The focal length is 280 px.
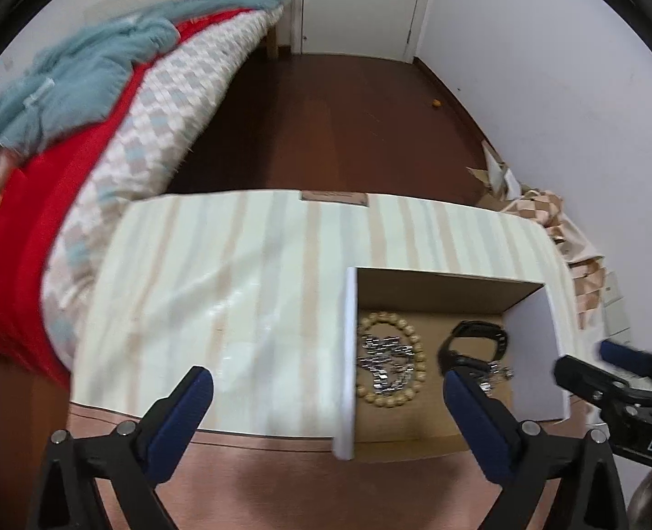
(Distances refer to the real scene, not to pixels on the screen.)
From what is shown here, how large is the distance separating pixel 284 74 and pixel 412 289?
1.717m

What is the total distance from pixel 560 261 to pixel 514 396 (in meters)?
0.208

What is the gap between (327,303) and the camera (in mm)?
235

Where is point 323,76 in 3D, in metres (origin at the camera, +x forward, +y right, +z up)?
(1.399, -0.016, 1.128)

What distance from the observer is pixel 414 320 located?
0.757 feet

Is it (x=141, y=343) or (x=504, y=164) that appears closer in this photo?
(x=141, y=343)

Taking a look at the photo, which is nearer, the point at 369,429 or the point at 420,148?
the point at 369,429

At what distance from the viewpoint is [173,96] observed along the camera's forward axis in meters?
0.397

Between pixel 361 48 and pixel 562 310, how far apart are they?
216.1 centimetres

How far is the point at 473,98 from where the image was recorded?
1.117 m

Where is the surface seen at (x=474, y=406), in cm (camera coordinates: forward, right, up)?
(7.8, 5.2, -4.8)

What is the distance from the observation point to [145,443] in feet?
0.183

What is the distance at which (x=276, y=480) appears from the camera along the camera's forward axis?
6.34 inches

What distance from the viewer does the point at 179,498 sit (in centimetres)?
14.0

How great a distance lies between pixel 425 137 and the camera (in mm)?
1132

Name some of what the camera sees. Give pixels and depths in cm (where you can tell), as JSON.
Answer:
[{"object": "bed", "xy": [114, 118], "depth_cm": 32.3}, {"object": "open cardboard box", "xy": [349, 342], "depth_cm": 15.2}, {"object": "wooden bead bracelet", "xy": [411, 333]}, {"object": "black strap bracelet", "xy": [475, 337]}, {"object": "silver necklace", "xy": [495, 374]}, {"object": "silver chain", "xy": [384, 362]}]

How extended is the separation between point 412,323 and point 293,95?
1399 mm

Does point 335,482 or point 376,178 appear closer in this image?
point 335,482
